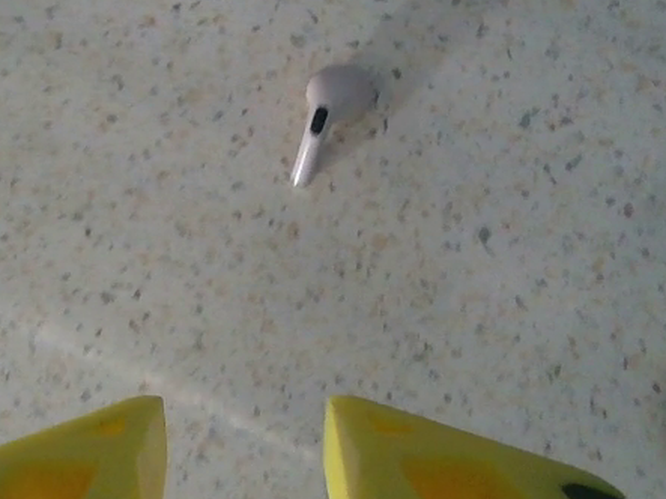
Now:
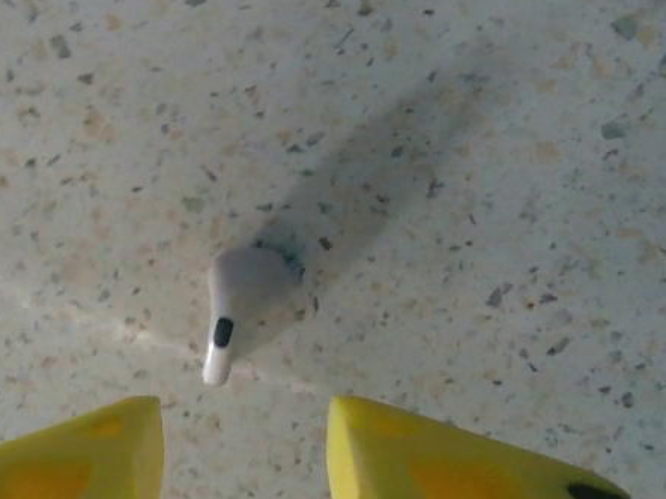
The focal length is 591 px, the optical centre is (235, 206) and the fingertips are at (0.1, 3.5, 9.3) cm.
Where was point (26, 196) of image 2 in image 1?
[168, 33]
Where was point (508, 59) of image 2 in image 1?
out of view
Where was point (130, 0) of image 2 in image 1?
out of view
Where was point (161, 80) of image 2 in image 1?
out of view
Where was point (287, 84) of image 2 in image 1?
out of view
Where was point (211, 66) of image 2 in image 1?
out of view
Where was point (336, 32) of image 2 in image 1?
out of view
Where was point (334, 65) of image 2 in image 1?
out of view
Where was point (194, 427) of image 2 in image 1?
[276, 235]
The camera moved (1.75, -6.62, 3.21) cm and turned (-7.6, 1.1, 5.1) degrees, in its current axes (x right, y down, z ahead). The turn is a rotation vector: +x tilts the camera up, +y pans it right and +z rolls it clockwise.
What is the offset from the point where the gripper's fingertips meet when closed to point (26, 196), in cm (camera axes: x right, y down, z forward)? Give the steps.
In image 1: (168, 33)
Lens distortion: small
Corrected for the turn = (168, 33) rotated by (7.6, -1.1, -5.1) degrees = (133, -49)
Parallax in y = -49 - 196 = -245 px
Pixels from centre = -49 - 206 = -255 px
Depth = (focal length * move down - pixels from centre * move ahead) / parallax = (591 * (-6.62) - (-255) * 3.21) / (-245) = (-3912.42 - (-818.55)) / (-245) = -3093.87 / (-245) = 12.6 cm
Right of the camera = (x - centre x) * depth / focal length = (26 - 235) * 12.6 / 591 = -4.5 cm
Down from the camera = (y - centre y) * depth / focal length = (196 - 206) * 12.6 / 591 = -0.2 cm
Offset = (right, down, depth) - fingertips = (-4.5, -0.2, 12.6) - (0.1, 3.5, 9.3) = (-4.6, -3.7, 3.3) cm
If I closed now, would that point be between the fingertips? no
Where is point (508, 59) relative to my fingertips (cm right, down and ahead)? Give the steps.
In image 1: out of view, so can't triangulate
Depth by eye ~ 10.2 cm
Right of the camera = (x - centre x) * depth / focal length = (508 - 235) * 10.2 / 591 = 4.7 cm
Down from the camera = (y - centre y) * depth / focal length = (59 - 206) * 10.2 / 591 = -2.5 cm
Offset = (right, down, depth) - fingertips = (4.7, -2.5, 10.2) - (0.1, 3.5, 9.3) = (4.6, -6.0, 0.9) cm
If I closed now, would that point be between the fingertips? no
